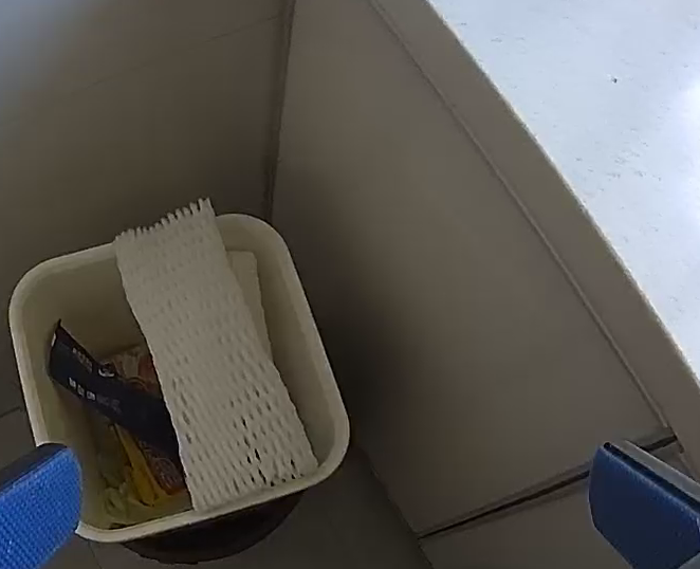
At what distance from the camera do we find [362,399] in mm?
808

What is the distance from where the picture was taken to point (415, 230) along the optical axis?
0.507 meters

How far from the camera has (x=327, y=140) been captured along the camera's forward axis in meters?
0.577

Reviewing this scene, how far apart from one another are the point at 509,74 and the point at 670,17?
0.358ft

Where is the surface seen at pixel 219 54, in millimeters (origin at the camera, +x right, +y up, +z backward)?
(-94, 165, -533)

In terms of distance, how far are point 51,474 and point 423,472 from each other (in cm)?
64.4

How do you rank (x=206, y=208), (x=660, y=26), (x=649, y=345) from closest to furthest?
1. (x=649, y=345)
2. (x=660, y=26)
3. (x=206, y=208)

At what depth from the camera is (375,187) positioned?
53.5 cm

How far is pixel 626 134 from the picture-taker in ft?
1.040

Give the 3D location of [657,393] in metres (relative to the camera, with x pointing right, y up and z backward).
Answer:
(0.125, -0.045, -0.297)

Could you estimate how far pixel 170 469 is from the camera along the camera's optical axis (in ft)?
2.216

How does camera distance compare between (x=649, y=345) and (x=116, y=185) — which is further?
(x=116, y=185)

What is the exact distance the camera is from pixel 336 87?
516 mm

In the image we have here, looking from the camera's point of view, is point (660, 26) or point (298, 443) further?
point (298, 443)

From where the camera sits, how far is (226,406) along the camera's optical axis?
0.508 meters

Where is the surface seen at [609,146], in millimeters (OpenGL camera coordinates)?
(111, 58, -313)

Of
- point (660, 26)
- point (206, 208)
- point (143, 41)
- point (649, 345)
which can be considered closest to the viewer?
point (649, 345)

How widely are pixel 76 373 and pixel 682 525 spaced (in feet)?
1.935

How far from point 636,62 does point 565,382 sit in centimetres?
17.5

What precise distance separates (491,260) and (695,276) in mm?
147

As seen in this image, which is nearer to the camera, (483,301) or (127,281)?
(483,301)

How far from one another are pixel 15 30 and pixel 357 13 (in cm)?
20.3

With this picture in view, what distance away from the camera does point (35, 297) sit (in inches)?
21.72
